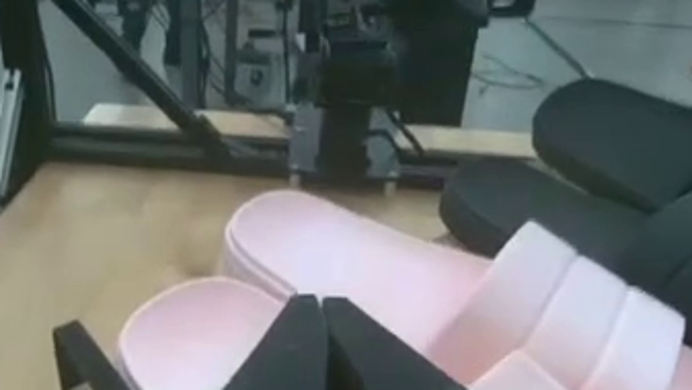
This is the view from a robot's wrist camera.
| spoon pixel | No spoon in view |
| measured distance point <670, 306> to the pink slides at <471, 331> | 103 mm |
